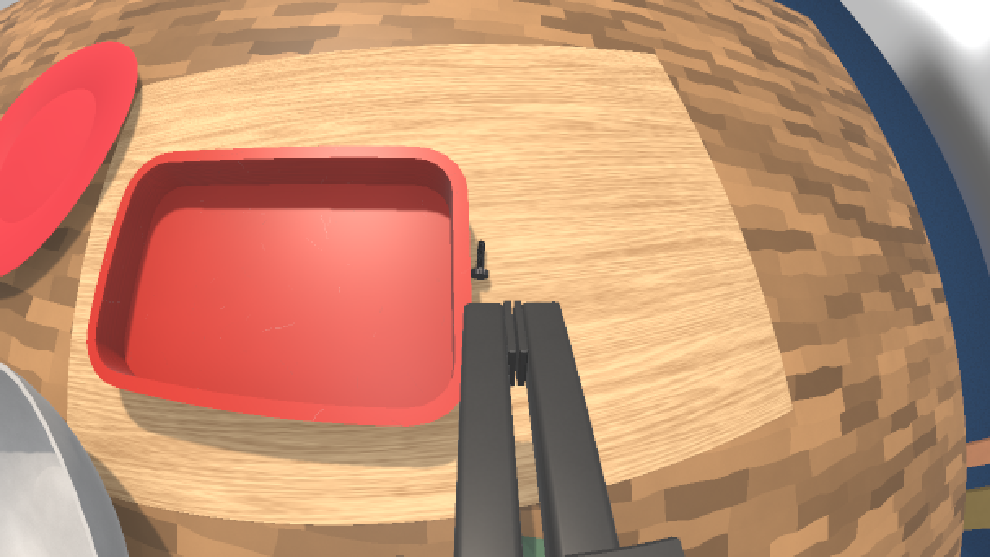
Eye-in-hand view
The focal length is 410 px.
The distance from the fingertips to the tray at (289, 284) is 12.1 cm.
The horizontal offset in the image from the tool tip to the bolt is 1.0 cm to the left.
Looking down the gripper's axis, the fingertips are behind the point at (75, 100) by 15.0 cm.
In gripper coordinates, the vertical delta from the gripper's pointing axis to the plate located at (49, 155) is 5.1 cm up.
The end effector points straight at the point at (75, 100) after shifting 37.3 cm to the left and 8.9 cm up.
The TCP must translate sideways to align with the plate located at (49, 155), by 36.6 cm to the left.
In the camera picture, the jaws need to travel toward the point at (334, 88) by going up.
